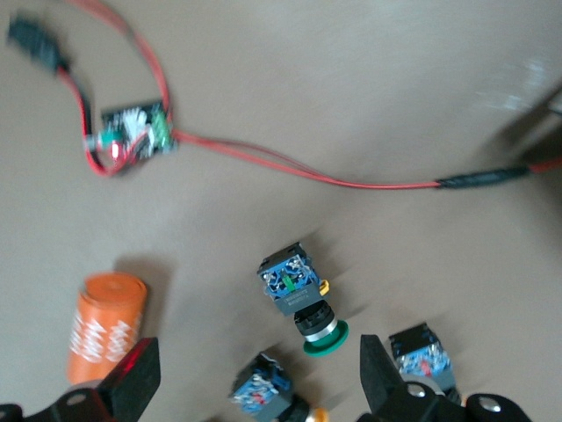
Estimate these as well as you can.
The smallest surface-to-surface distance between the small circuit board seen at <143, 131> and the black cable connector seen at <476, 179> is 0.186 m.
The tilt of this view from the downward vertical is 15 deg.
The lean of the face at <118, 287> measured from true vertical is 6 deg.
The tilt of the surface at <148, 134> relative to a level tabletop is 4 deg.
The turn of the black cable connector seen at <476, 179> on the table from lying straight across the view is 9 deg.
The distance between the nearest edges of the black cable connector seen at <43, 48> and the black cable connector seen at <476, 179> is 0.267 m.
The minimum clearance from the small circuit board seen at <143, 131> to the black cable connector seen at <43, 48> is 0.035 m.
